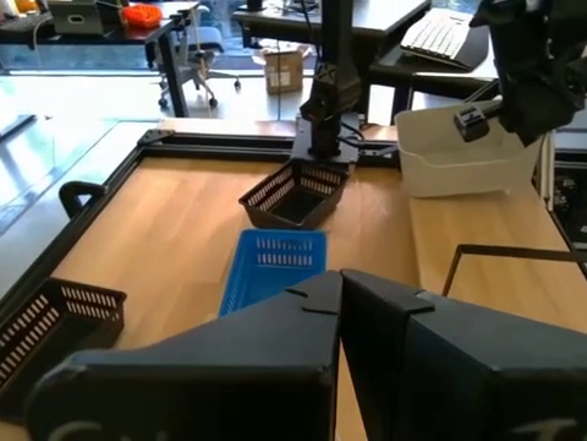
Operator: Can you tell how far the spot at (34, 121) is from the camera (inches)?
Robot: roughly 134.0in
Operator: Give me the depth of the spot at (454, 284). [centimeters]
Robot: roughly 48.3cm
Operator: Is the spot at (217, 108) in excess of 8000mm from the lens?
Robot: no
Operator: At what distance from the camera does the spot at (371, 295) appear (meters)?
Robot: roughly 0.079m
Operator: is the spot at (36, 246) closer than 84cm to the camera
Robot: no
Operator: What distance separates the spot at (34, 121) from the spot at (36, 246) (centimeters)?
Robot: roughly 189.0cm
